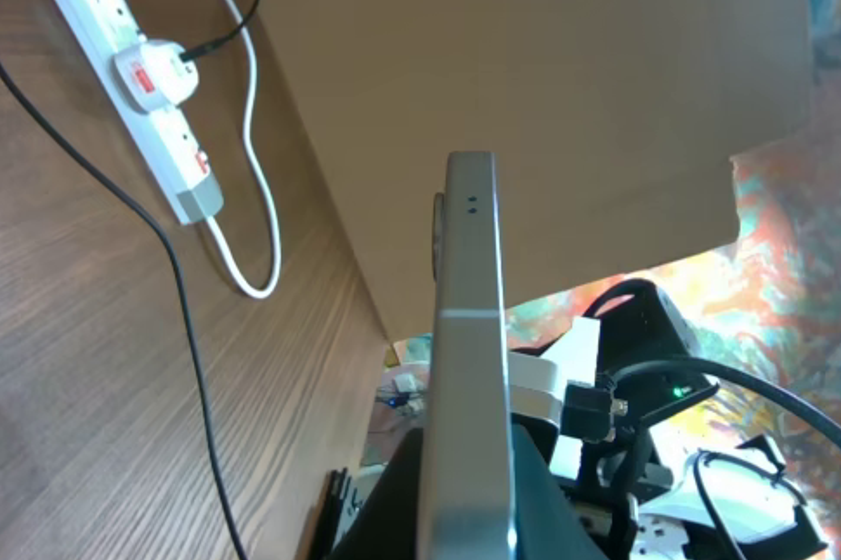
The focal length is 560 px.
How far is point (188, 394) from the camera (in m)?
0.442
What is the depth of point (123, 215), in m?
0.426
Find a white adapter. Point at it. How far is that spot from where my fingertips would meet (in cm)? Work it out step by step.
Where the fingertips would meet: at (460, 456), depth ≈ 9.5 cm
White adapter: at (149, 89), depth ≈ 42.8 cm
Ahead = object depth - fingertip depth = 42.8 - 9.5 = 33.3 cm
Right of the fingertips ≈ -24.1 cm
Down from the fingertips ≈ -16.3 cm
Total distance = √(ahead² + right² + down²) = √(33.3² + (-24.1)² + (-16.3)²) = 44.2 cm
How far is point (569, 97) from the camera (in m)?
0.870
